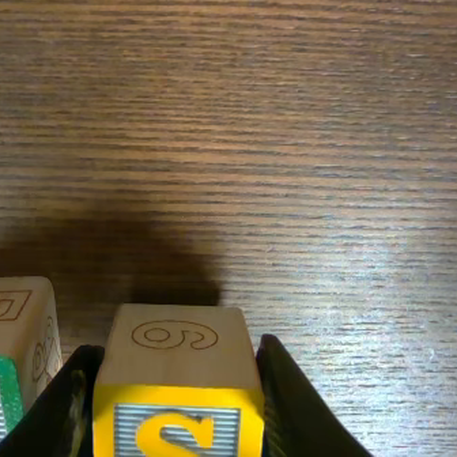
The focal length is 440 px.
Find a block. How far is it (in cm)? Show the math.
Pixel: (177, 407)
Opposite edges: (97, 380), (259, 380)
Span in pixels = 259 − 97 = 162 px
Real span ≈ 2.9 cm
Distance = focal length × real span / span in pixels = 440 × 2.9 / 162 = 7.9 cm
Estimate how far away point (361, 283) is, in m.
0.109
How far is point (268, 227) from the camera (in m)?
0.104
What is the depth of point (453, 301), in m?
0.111
